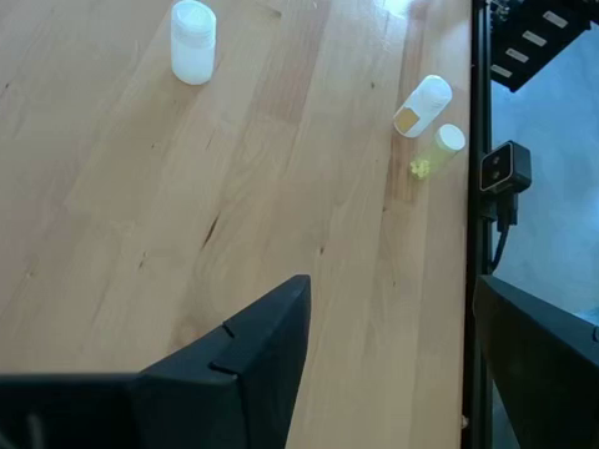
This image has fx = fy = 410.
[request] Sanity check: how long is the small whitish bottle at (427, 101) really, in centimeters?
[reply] 6.7 cm
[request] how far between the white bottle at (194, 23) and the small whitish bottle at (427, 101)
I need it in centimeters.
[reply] 20.7 cm
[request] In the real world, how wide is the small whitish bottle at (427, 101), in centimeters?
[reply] 3.3 cm
